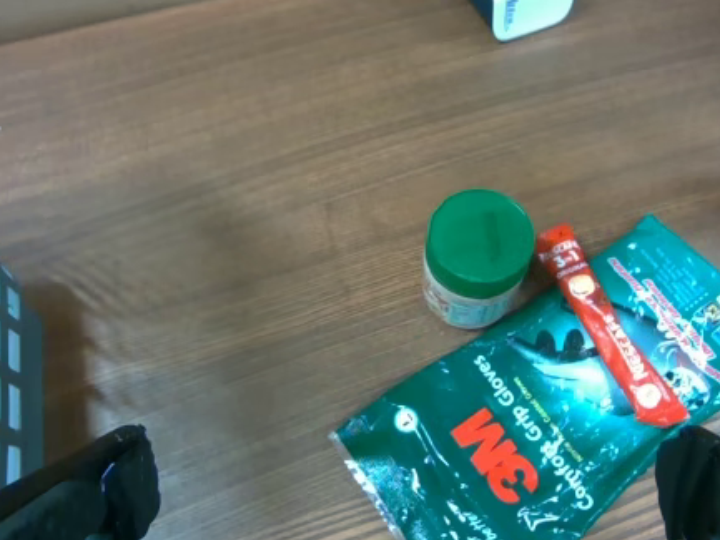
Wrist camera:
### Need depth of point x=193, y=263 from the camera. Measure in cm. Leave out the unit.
42.7

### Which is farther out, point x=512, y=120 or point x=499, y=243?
point x=512, y=120

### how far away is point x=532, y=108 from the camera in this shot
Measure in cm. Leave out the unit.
46.6

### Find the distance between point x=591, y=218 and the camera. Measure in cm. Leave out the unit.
41.2

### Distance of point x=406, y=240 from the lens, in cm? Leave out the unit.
41.9

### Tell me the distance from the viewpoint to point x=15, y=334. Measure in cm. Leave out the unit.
36.0

